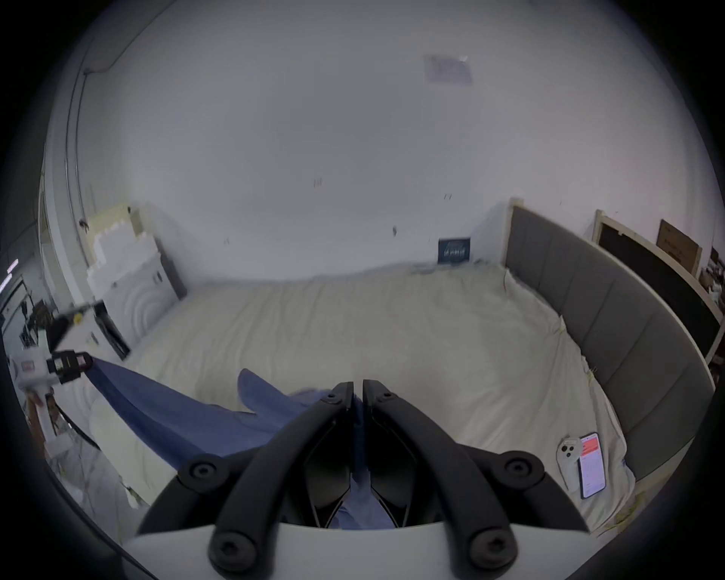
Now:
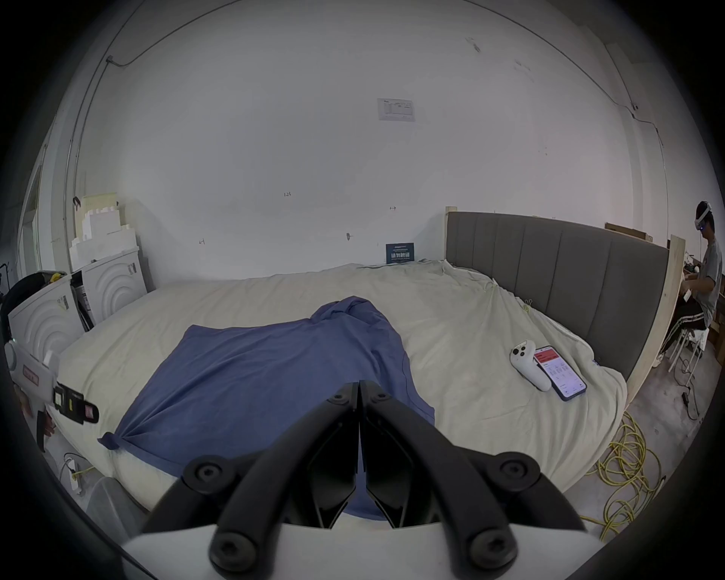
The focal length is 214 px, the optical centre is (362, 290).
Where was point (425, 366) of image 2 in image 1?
hidden
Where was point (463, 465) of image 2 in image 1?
on the gripper
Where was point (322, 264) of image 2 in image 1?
[365, 263]
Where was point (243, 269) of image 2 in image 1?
[276, 270]
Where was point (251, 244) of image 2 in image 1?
[282, 243]
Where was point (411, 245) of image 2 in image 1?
[467, 241]
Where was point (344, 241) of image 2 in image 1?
[389, 238]
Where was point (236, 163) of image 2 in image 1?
[250, 152]
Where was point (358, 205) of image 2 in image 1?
[406, 195]
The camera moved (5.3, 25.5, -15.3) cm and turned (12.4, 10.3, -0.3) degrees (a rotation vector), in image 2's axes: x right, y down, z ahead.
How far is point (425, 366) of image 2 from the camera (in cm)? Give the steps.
Match in image 1: hidden, so can't triangulate
Depth by eye: about 41.7 cm
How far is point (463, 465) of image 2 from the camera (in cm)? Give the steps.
Match in image 1: it moves with the camera, so can't triangulate
Depth by eye: about 4.3 cm
